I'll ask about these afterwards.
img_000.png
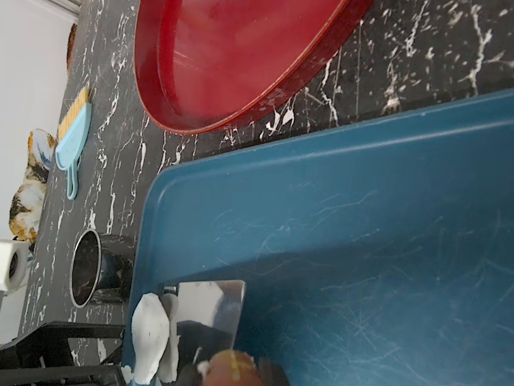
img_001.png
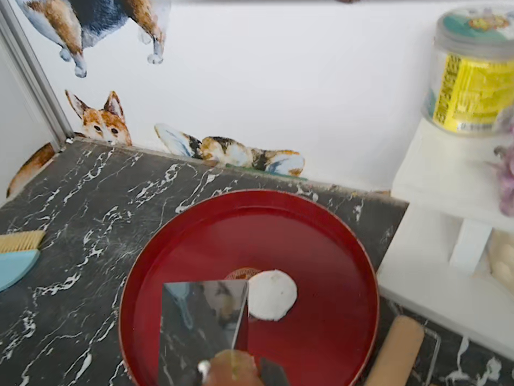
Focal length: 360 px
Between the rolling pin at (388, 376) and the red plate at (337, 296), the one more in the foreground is the rolling pin.
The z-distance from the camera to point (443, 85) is 13.8 inches.
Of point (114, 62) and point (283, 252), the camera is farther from point (114, 62).
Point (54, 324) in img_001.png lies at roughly 17.9 inches from the camera.
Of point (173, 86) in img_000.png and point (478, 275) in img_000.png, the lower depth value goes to point (478, 275) in img_000.png.
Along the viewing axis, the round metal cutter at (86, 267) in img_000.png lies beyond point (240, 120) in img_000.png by 4.6 inches.
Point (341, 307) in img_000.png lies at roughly 7.2 inches from the camera.
